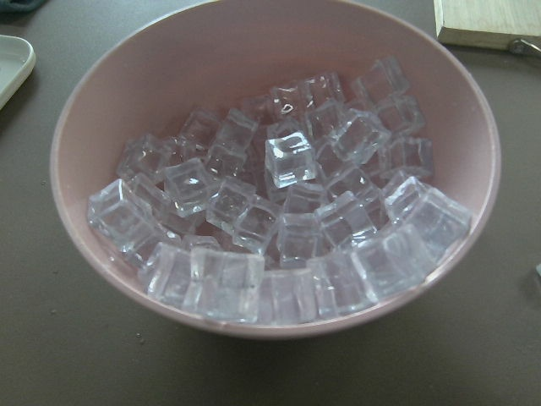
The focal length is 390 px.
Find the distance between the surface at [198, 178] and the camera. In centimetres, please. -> 22.6 centimetres
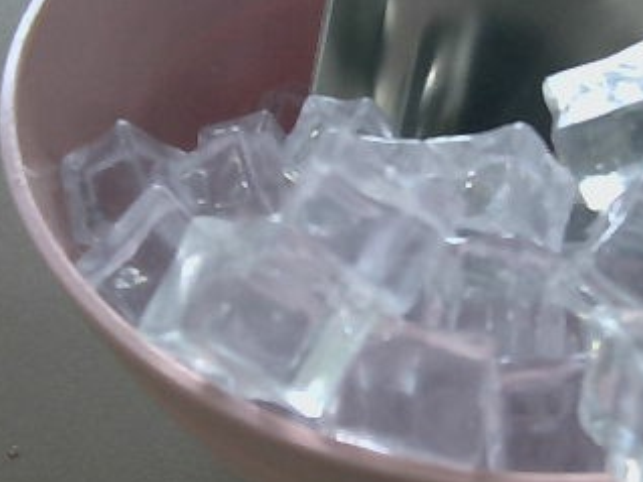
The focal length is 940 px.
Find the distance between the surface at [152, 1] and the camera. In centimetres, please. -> 24.8 centimetres
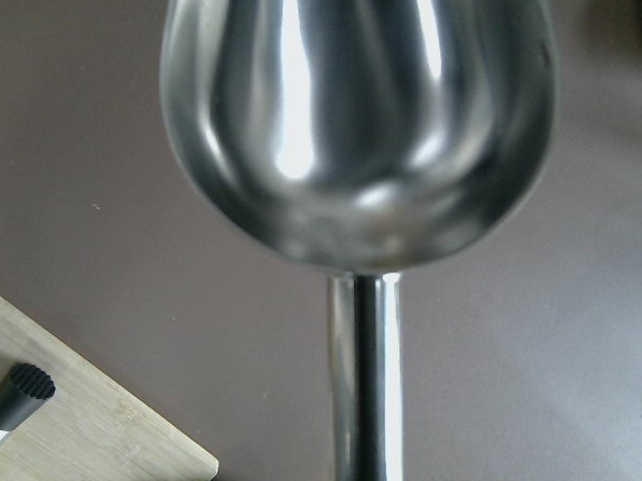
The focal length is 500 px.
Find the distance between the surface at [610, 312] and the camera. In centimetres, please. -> 44.0 centimetres
